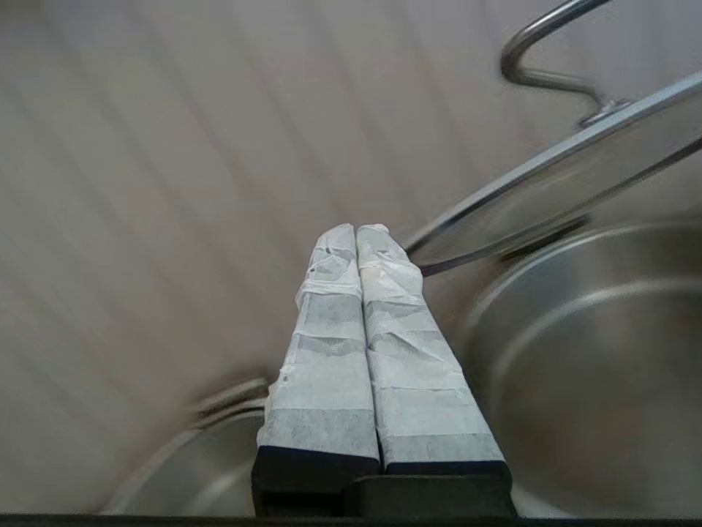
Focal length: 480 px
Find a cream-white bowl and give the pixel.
No cream-white bowl in view, so I can't say.

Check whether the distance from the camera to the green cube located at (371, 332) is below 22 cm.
There isn't a green cube in this view.

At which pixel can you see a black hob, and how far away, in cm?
I can't find the black hob in this picture.

